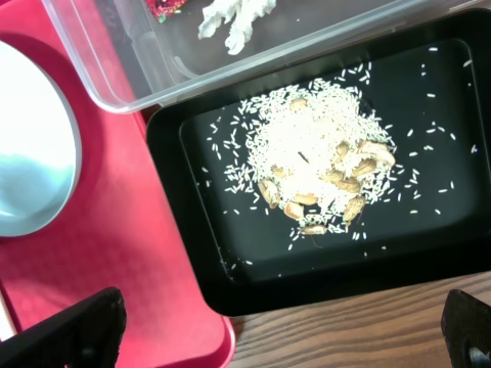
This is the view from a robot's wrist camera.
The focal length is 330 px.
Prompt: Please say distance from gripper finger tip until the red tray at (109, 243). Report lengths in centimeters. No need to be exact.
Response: 29 centimeters

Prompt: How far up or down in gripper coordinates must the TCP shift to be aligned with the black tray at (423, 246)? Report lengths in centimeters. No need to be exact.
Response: down by 10 centimeters

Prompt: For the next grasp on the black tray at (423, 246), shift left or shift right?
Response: right

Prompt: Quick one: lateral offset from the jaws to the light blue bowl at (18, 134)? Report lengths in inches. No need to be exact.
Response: left by 10 inches

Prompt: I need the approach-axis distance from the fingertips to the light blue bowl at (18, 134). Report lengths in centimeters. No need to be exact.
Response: 23 centimeters

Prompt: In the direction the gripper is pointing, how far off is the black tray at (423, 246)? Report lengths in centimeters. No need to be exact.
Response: 17 centimeters

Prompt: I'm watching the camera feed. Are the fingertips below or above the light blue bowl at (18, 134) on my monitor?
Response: below

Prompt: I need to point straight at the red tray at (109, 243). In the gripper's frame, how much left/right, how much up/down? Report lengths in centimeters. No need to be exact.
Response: left by 17 centimeters and down by 12 centimeters

